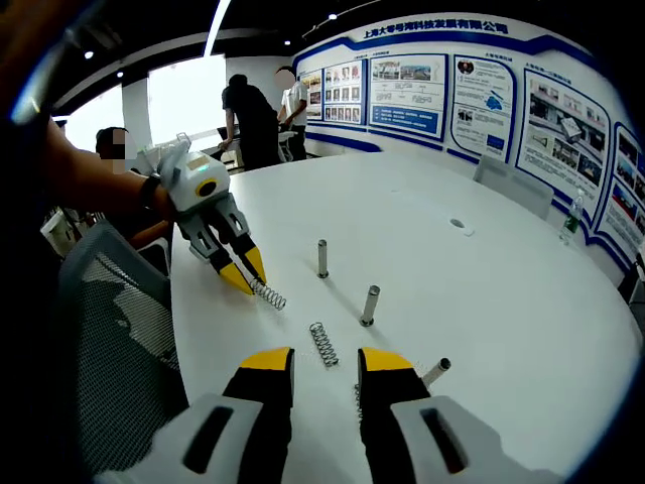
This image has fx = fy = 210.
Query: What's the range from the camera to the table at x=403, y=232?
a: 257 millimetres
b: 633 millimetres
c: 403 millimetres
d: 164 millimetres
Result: c
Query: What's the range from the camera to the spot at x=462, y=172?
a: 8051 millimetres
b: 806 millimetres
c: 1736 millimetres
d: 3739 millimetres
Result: c
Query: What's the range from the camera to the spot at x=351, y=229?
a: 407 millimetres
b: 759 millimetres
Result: a
